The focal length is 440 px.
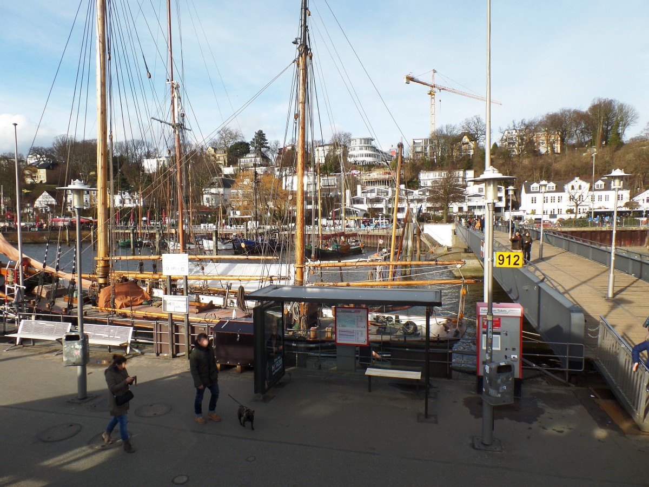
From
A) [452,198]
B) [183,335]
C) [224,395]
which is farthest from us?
[452,198]

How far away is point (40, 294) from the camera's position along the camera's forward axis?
15102 mm

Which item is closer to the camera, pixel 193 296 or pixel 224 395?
pixel 224 395

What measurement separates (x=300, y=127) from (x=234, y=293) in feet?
23.3

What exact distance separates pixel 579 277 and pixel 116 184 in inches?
2535

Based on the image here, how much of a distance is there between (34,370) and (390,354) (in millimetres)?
7328

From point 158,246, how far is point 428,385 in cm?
2207

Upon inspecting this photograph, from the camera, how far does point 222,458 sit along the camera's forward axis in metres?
5.81

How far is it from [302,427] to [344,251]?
48376 millimetres

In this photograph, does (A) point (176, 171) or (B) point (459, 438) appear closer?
(B) point (459, 438)

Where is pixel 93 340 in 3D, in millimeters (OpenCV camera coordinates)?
(-5324, 2241, 10172)

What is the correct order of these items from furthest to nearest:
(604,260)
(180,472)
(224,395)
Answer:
(604,260), (224,395), (180,472)

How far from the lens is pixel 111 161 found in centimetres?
1559

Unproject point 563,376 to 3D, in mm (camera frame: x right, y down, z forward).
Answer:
(4913, 2737, 9047)

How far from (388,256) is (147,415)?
3025cm

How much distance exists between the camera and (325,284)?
17000 mm

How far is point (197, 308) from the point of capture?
45.8 feet

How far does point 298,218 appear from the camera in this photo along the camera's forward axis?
49.1 feet

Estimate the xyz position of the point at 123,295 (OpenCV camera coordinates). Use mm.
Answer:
(-6289, 1629, 13758)

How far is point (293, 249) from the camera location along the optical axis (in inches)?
1779

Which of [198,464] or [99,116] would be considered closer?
[198,464]

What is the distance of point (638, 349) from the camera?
6734 millimetres

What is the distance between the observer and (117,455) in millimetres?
5875
